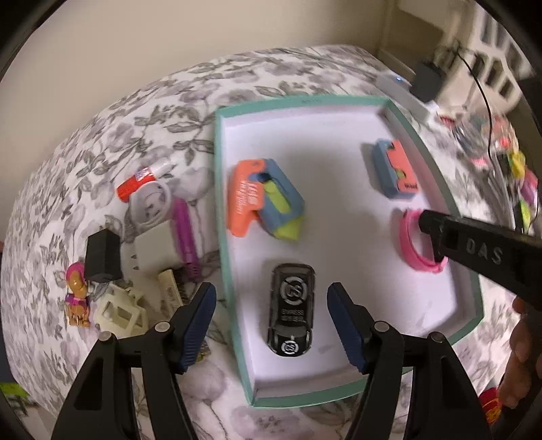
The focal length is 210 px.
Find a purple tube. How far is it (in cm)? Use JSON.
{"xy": [181, 214], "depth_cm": 18.0}
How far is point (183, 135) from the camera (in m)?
0.239
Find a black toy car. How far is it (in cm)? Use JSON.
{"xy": [292, 283], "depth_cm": 13.8}
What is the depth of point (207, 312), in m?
0.096
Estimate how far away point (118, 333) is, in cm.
13.2
